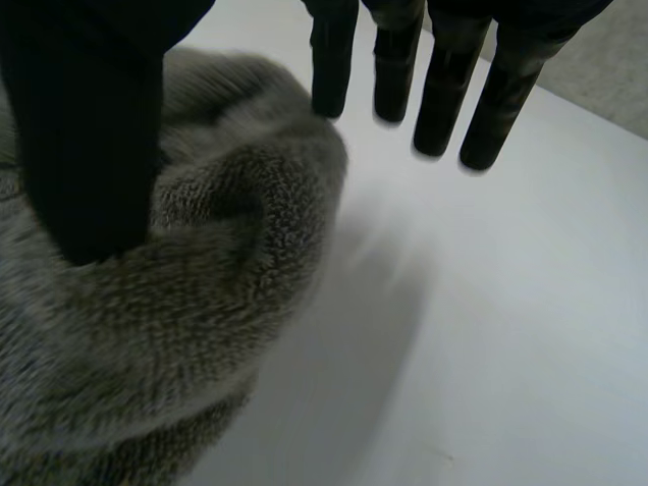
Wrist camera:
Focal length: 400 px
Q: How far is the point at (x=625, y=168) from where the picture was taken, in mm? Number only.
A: 478
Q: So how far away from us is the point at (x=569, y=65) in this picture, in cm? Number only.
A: 61.0
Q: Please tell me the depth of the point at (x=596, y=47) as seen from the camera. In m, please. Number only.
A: 0.584
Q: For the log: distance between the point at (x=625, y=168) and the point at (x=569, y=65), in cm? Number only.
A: 22.6
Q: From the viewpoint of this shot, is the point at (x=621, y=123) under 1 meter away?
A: yes
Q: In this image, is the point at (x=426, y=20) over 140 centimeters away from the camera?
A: no
